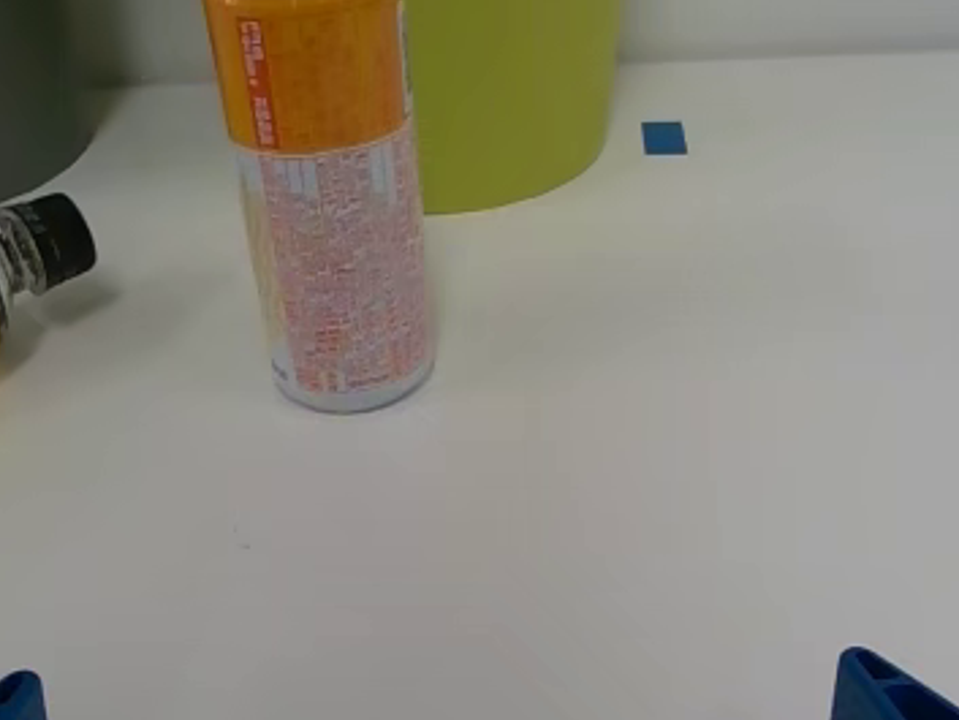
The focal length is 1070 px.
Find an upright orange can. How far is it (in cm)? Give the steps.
Pixel: (330, 172)
Opposite edges: (241, 178), (417, 161)
Span in pixels = √((417 − 241)² + (178 − 161)²) = 177 px
Actual span ≈ 4.9 cm
Distance from the camera = focal length × actual span / span in pixels = 1070 × 4.9 / 177 = 29.6 cm
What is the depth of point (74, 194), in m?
0.487
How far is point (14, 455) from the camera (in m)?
0.327
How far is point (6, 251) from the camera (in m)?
0.357
